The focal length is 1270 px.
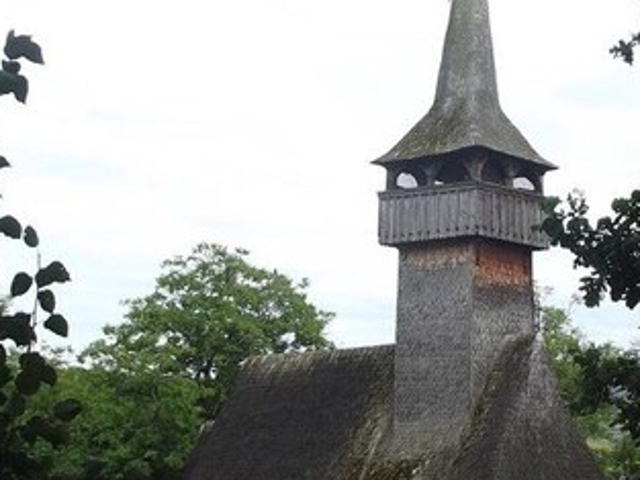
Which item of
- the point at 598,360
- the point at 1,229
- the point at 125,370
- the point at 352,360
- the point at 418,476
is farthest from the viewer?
the point at 125,370

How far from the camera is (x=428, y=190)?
29.8 m

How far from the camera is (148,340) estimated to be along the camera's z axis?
41125 mm

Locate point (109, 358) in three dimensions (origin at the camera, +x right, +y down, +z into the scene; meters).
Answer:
(-6.45, 3.66, 39.68)

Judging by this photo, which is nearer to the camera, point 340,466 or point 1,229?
point 1,229

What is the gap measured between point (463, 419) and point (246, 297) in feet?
52.7

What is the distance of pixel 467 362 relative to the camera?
93.1ft

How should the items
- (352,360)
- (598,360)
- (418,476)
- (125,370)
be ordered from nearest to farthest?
(598,360), (418,476), (352,360), (125,370)

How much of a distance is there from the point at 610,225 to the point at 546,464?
1724 centimetres

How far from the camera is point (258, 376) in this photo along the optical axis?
1352 inches

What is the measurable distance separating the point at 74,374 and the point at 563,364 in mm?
18448

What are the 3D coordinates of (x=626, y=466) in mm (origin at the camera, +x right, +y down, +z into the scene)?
(7805, 5779, 31868)

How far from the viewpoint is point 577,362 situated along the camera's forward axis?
12581 mm

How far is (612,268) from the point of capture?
35.5 ft

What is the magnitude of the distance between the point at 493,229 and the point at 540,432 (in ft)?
15.7

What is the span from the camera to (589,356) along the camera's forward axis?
12343mm

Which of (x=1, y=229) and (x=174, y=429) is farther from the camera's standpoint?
(x=174, y=429)

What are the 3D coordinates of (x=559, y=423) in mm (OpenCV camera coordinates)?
(5367, 4129, 28199)

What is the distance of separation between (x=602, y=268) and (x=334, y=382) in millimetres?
21565

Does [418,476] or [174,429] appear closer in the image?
[418,476]

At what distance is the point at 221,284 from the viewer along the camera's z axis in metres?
42.6

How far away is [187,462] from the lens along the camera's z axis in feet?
111

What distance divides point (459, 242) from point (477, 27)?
5.91 metres
